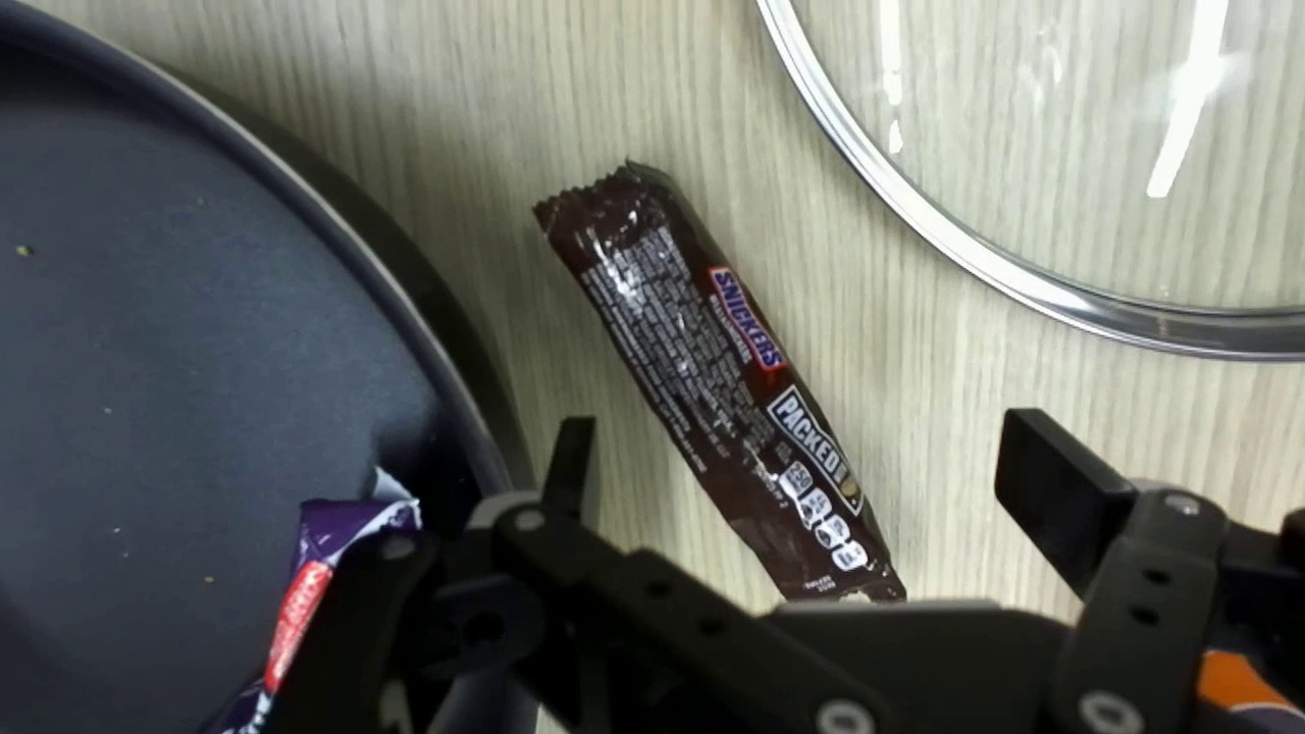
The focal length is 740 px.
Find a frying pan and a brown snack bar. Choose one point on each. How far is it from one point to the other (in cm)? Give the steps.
Frying pan: at (238, 339), depth: about 20.9 cm
Brown snack bar: at (699, 350), depth: about 17.8 cm
Offset in the image plane: about 12.8 cm
Depth offset = 20.9 - 17.8 = 3.1 cm
Straight-line distance = sqrt(offset in the image plane^2 + depth offset^2) = sqrt(12.8^2 + 3.1^2) = 13.2 cm
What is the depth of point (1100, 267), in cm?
19.2
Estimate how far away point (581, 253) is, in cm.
17.6
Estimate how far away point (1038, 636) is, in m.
0.087
